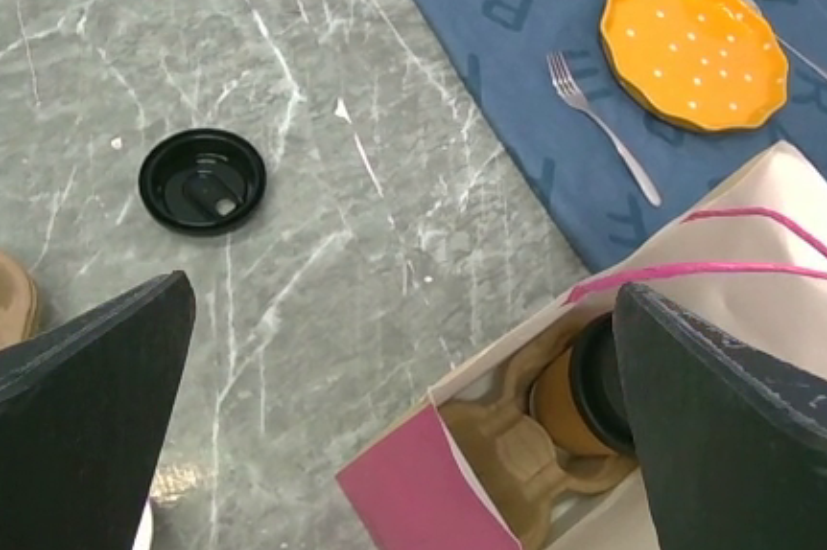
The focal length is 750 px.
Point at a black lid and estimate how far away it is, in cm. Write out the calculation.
Location: (200, 177)
Edge pixels: (139, 182), (265, 182)
Apparent size = 265 - 139 = 126 px
True size ~ 8.9 cm
Depth = focal length * true size / apparent size = 750 * 8.9 / 126 = 53.0 cm
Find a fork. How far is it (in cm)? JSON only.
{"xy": [559, 71], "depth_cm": 68.9}
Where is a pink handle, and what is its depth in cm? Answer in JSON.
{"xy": [743, 269], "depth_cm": 35.3}
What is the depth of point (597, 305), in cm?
43.6
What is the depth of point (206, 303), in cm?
52.7
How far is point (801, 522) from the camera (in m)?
0.07
